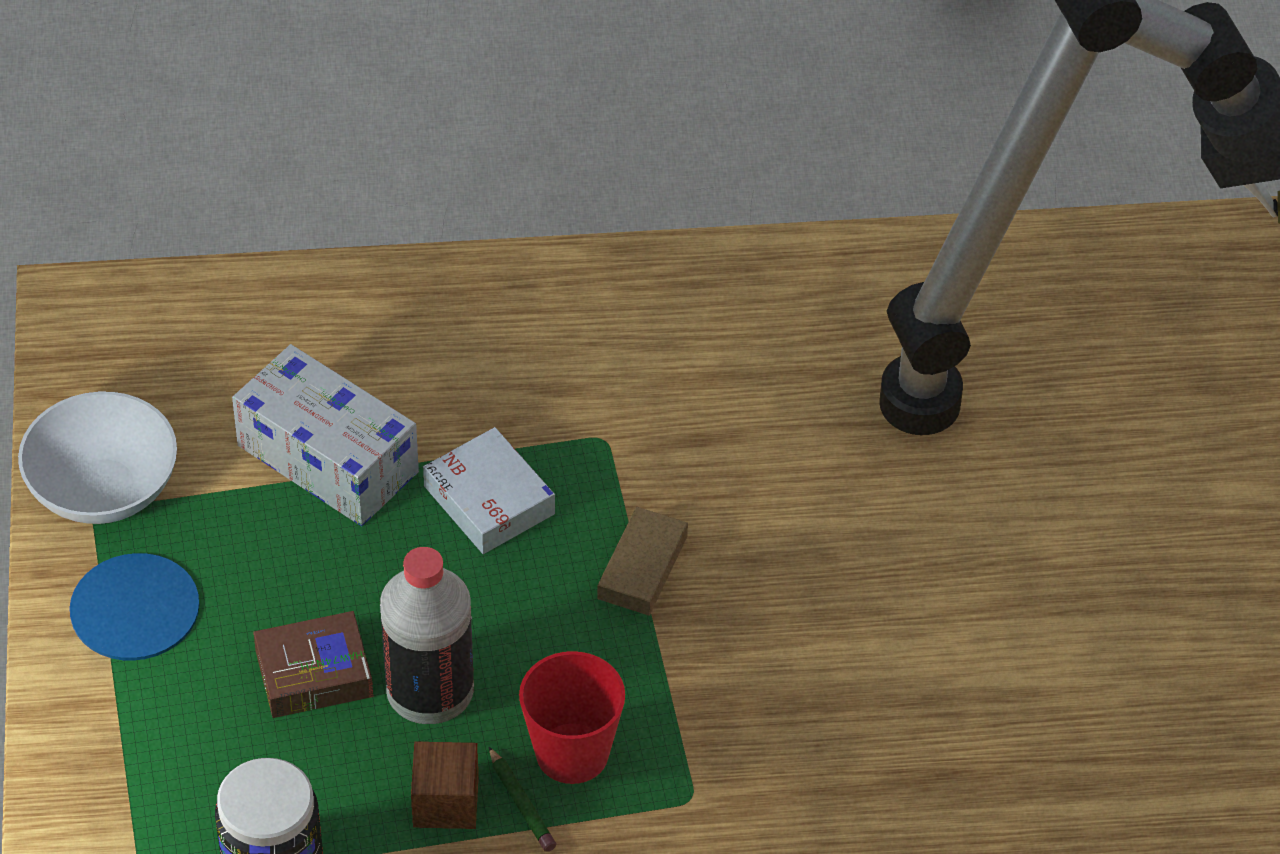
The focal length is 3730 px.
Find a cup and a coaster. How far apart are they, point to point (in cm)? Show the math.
Cup: at (572, 714), depth ≈ 294.9 cm
Coaster: at (134, 606), depth ≈ 302.2 cm
Difference across the image ≈ 36.5 cm
Depth difference = 302.2 − 294.9 = 7.3 cm
Straight-line distance = √(difference across the image² + depth difference²) = √(36.5² + 7.3²) = 37.2 cm
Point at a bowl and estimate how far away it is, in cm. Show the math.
Pixel: (98, 456)
Edge pixels: (18, 458), (175, 458)
Size in the image = 175 − 18 = 157 px
Physical size ≈ 12.8 cm
Depth = focal length × physical size ÷ size in the image = 3730 × 12.8 ÷ 157 = 304.1 cm
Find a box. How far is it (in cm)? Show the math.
Pixel: (489, 490)
Edge pixels: (454, 449), (524, 530)
Size in the image = √((524 − 454)² + (530 − 449)²) = 107 px
Physical size ≈ 9.2 cm
Depth = focal length × physical size ÷ size in the image = 3730 × 9.2 ÷ 107 = 320.7 cm
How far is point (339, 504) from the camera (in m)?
3.08
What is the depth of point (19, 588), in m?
3.04
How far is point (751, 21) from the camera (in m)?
4.41
